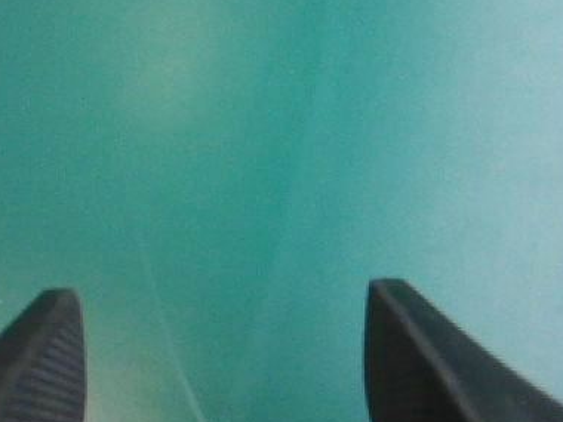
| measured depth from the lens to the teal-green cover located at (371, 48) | 0.266 meters |
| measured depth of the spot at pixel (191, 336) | 0.238 meters |
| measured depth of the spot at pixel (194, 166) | 0.257 meters |
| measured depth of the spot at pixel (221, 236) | 0.248 meters |
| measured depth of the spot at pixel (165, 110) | 0.266 meters |
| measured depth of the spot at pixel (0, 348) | 0.095 meters |
